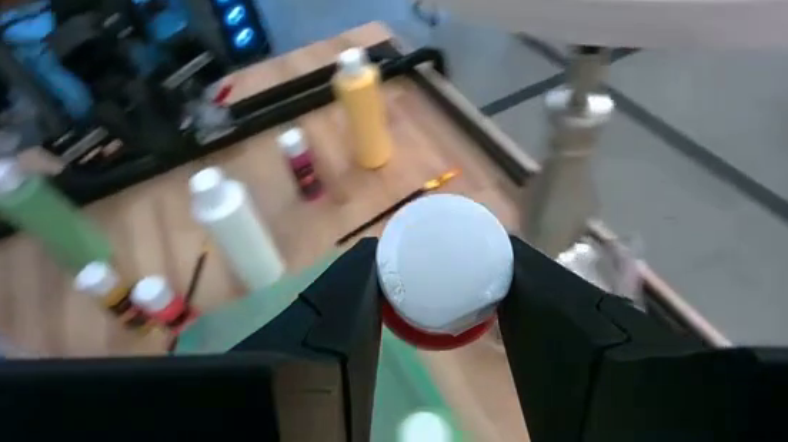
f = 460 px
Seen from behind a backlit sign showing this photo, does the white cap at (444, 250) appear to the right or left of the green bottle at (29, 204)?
left

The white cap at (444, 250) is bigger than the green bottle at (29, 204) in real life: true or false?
false

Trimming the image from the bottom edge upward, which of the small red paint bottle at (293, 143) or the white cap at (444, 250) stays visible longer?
the small red paint bottle

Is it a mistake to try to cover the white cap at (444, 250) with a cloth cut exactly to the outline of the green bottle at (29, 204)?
no

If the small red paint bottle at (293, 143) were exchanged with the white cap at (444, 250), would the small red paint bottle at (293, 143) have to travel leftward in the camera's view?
no

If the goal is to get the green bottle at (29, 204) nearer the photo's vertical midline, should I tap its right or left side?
left

